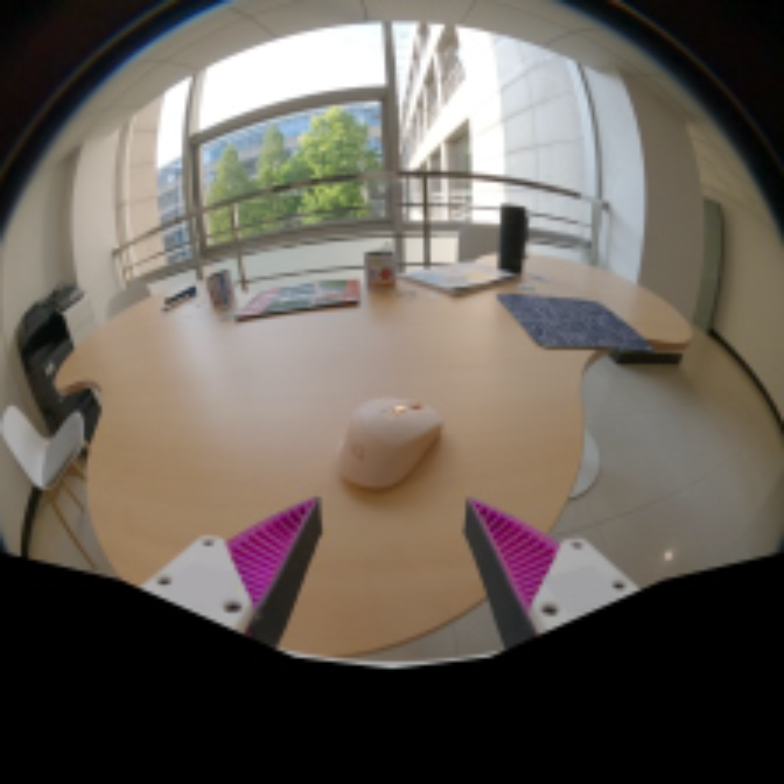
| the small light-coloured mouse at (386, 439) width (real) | 7.7 cm |
